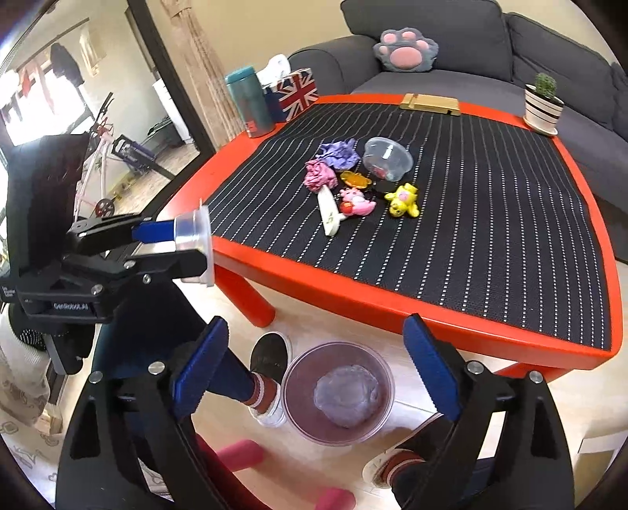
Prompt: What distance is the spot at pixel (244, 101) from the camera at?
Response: ~0.410 metres

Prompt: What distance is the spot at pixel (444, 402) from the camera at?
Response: ~0.065 metres

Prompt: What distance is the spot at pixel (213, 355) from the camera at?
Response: ~0.091 metres

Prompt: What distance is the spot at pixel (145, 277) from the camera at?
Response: ~0.110 metres

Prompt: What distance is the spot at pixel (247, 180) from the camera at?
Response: ~0.365 metres

